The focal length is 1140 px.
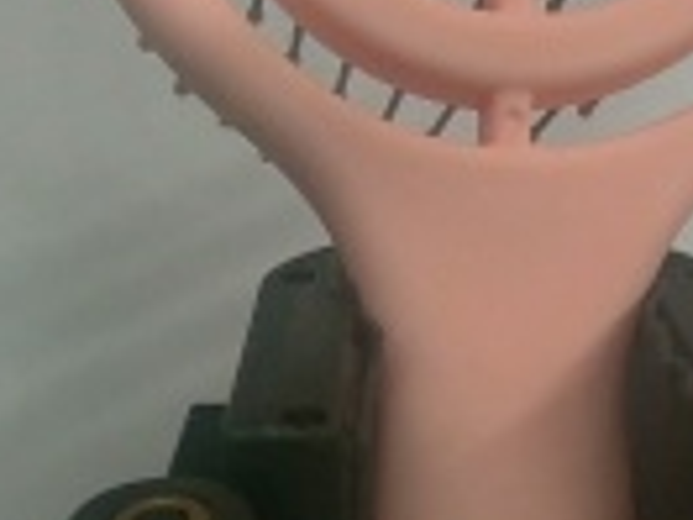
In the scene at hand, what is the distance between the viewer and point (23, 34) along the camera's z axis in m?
0.20

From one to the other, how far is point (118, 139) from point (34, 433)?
5.2 cm

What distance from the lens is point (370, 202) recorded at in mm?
73

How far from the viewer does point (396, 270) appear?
0.242 ft

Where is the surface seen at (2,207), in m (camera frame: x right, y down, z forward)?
(-0.056, -0.008, 0.190)

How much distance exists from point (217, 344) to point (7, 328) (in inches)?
1.32

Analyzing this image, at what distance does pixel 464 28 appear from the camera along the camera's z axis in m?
0.07

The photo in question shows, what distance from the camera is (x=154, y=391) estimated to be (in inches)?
7.02

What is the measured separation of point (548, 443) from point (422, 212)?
0.02 metres

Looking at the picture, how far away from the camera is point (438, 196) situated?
0.07 m

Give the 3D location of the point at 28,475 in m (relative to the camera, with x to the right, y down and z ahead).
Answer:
(-0.048, 0.033, 0.173)

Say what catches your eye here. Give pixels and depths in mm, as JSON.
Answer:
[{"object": "pink hairbrush", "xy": [506, 464], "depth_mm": 75}]

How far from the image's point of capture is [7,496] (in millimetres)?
172

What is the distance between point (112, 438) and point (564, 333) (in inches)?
4.56

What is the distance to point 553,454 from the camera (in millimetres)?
75
